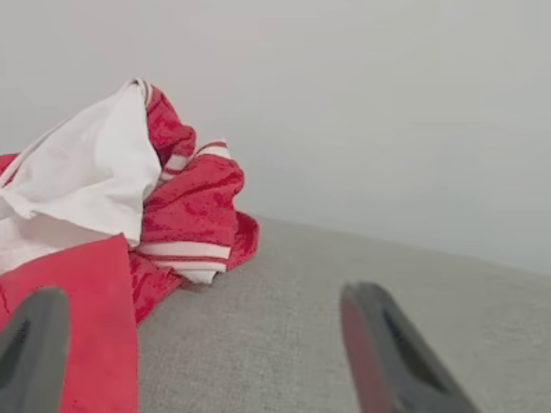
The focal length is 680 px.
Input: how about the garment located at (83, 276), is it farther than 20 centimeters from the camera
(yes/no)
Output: yes
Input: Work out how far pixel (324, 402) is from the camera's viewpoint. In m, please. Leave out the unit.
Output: 0.336
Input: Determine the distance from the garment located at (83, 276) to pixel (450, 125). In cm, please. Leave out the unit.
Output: 43.9
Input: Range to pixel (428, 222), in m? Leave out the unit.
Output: 0.689
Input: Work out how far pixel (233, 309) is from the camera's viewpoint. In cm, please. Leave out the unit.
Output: 39.5
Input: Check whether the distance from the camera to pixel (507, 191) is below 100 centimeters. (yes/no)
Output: yes
